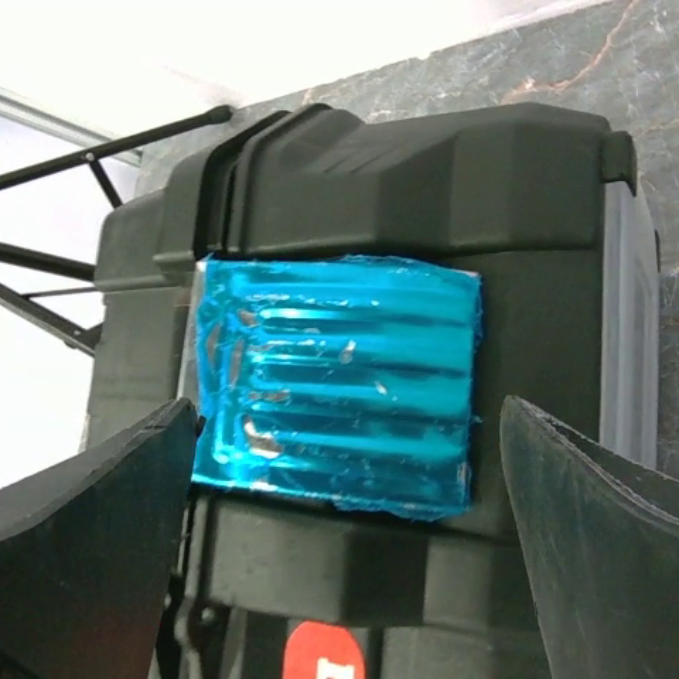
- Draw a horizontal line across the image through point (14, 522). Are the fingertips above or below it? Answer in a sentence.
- In the image, the fingertips are above point (14, 522).
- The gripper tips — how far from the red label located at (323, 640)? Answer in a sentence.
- The gap between the jaw tips and the red label located at (323, 640) is about 69 mm.
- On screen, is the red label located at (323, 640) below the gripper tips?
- Yes.
